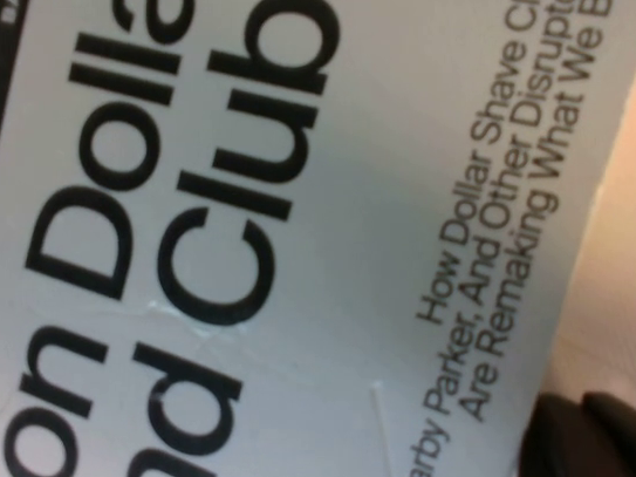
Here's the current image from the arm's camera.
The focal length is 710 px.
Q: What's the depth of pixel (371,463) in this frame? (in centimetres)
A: Approx. 10.9cm.
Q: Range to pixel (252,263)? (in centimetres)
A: Approx. 11.5cm.
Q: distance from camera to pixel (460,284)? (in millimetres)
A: Approx. 106mm.
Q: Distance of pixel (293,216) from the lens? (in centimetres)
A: Approx. 11.3cm.
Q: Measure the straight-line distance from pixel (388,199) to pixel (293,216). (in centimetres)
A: Approx. 1.5cm.
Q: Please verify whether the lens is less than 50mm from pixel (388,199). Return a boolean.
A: False
